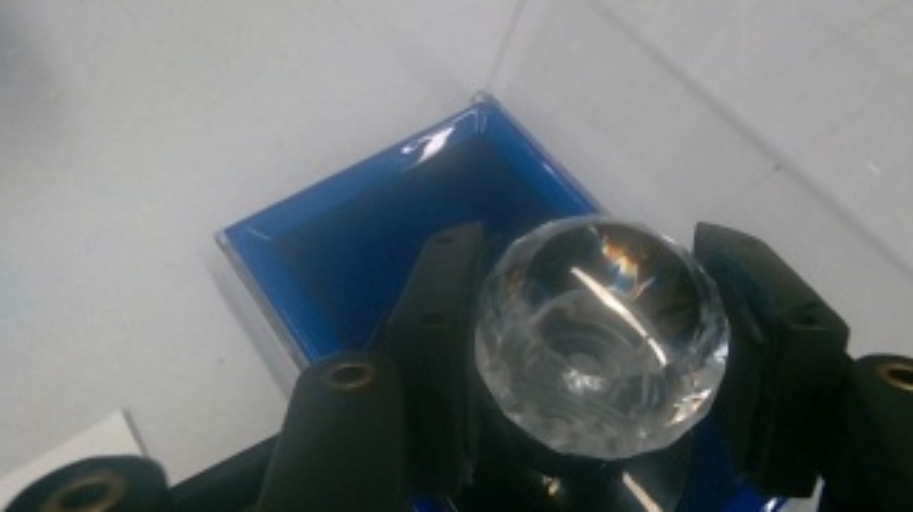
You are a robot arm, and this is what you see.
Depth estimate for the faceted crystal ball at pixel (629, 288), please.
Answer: About 8.5 cm.
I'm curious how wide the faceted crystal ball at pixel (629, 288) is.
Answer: That'd be about 3.4 cm.
